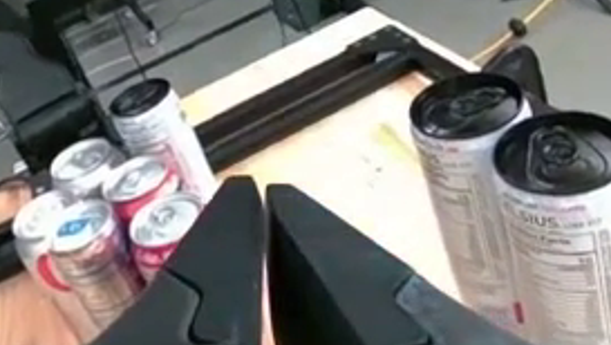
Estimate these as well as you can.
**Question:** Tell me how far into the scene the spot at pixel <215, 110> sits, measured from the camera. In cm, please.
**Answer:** 84.7 cm

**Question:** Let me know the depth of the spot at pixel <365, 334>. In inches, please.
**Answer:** 2.6 in

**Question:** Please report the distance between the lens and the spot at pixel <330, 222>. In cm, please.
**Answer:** 9.0 cm

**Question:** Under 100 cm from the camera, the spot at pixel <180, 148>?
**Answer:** yes

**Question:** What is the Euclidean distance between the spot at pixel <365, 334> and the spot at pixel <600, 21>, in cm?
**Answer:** 250.2 cm

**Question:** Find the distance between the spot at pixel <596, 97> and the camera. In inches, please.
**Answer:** 81.4 in

